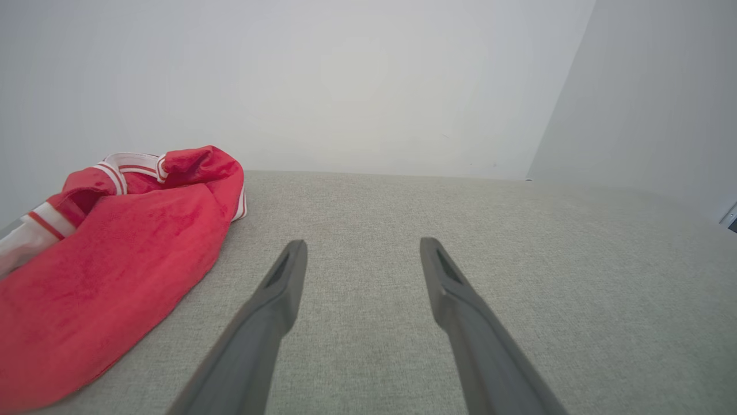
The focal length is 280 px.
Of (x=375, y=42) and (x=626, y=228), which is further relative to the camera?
(x=375, y=42)

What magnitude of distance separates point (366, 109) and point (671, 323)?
564mm

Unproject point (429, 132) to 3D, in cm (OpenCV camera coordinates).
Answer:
(15.0, -15.7, 67.4)

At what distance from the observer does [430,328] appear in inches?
8.66

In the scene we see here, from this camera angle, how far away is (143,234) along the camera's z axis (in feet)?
0.76

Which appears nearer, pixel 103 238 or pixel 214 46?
pixel 103 238

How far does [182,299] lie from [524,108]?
76.4 cm

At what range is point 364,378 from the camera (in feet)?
0.62

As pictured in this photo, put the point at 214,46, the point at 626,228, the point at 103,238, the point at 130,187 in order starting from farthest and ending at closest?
the point at 214,46, the point at 626,228, the point at 130,187, the point at 103,238

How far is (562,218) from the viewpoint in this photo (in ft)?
1.17

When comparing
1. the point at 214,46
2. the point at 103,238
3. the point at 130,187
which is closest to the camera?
the point at 103,238

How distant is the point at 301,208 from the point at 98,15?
504 millimetres

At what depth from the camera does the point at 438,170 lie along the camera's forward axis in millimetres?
729

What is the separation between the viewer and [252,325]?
0.07 meters

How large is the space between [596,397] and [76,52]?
826 mm

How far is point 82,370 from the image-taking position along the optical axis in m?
0.16

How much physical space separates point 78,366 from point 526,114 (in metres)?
0.84

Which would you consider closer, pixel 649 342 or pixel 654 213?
pixel 649 342

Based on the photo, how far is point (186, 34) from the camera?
0.49m

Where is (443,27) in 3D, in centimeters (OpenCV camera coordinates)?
(15.5, -34.4, 56.6)

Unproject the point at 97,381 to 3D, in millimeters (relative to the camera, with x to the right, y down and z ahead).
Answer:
(-178, 121, 175)

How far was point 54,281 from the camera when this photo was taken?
186 mm

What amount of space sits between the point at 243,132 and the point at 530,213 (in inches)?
21.78
